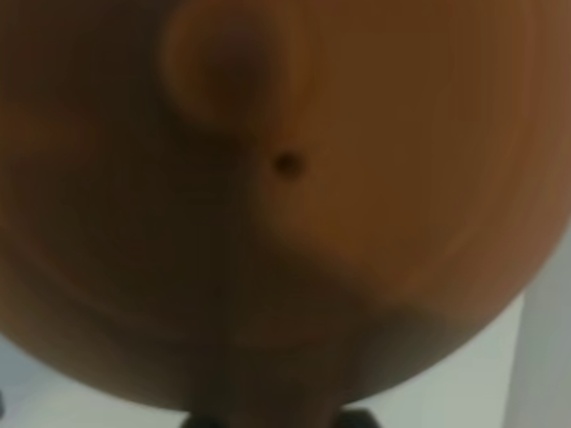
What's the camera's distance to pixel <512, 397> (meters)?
0.370 m
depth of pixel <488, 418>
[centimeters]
35.8 cm
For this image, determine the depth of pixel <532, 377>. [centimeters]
36.9 cm
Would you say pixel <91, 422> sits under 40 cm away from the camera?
yes
